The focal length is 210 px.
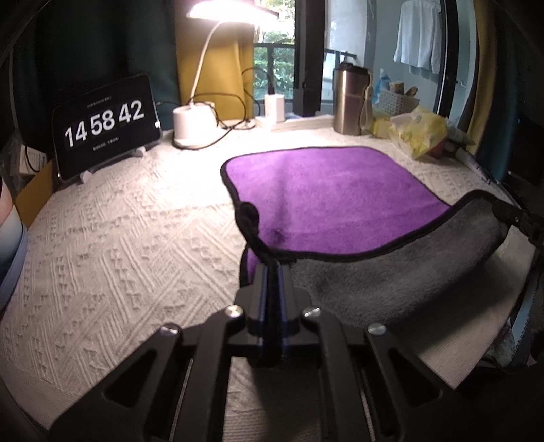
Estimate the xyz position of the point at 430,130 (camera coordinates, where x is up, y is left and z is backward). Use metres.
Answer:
(0.182, -0.327, -0.302)

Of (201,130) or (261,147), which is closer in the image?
(261,147)

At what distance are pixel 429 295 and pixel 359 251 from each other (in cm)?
7.6

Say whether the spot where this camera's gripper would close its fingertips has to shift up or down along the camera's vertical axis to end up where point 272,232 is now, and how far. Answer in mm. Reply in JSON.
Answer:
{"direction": "up", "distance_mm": 23}

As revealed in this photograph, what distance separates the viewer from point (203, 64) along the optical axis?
32.5 centimetres

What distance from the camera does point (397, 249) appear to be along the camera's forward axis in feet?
0.516

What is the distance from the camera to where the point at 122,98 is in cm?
30.5

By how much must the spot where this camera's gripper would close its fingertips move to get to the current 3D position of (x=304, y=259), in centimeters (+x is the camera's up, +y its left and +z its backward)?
(0.7, -2.4, -1.3)

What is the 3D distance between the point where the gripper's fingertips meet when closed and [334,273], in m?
0.044

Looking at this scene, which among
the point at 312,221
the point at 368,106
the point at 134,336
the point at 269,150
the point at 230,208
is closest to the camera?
the point at 134,336

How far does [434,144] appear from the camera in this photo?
31.3cm

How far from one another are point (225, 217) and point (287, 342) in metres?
0.167

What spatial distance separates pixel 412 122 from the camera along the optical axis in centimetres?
32.0

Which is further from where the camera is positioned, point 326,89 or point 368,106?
point 326,89

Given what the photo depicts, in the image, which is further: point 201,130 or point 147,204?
point 201,130

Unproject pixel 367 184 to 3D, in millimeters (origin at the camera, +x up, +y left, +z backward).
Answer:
(48, -131, -258)

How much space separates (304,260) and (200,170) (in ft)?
0.723

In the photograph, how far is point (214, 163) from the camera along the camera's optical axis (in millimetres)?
309

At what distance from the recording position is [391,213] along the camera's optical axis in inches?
8.44

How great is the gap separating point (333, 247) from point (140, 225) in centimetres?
20.5

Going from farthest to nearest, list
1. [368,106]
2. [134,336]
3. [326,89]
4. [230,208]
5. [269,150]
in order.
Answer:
[326,89]
[368,106]
[269,150]
[230,208]
[134,336]

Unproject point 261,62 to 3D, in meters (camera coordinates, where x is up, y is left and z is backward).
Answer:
(1.527, 0.080, -1.598)

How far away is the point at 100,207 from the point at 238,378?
0.280 m

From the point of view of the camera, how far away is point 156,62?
0.311 m

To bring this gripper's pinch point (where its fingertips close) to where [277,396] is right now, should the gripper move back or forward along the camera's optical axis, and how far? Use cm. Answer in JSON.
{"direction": "back", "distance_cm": 3.8}

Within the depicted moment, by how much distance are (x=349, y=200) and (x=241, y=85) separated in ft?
1.167

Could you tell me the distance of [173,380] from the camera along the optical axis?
0.153 feet
